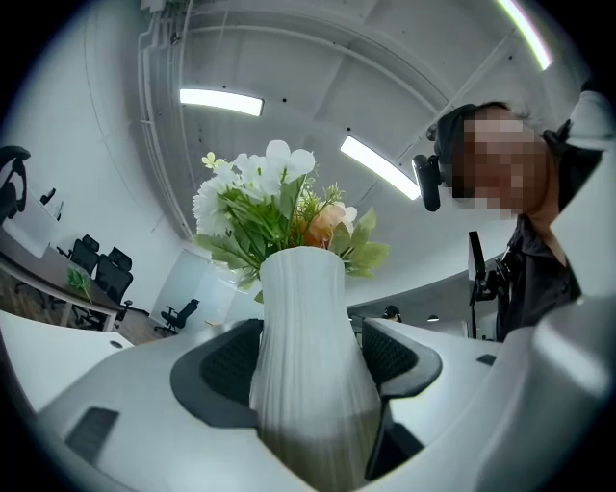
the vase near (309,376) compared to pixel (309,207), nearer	the vase near (309,376)
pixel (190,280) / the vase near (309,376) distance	3415 mm
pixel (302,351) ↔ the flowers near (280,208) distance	103 mm
